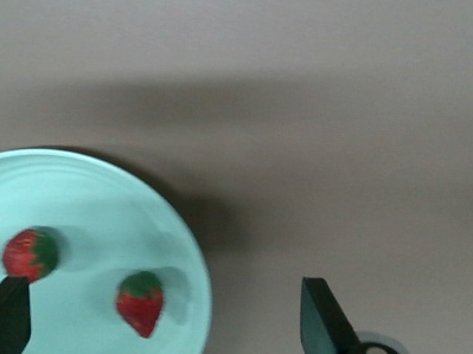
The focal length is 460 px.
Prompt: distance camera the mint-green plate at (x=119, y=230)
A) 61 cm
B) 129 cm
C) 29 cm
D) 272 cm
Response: C)

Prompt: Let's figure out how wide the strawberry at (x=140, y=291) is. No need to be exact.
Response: 3 cm

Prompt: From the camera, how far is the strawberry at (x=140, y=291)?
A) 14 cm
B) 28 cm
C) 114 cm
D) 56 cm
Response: B)

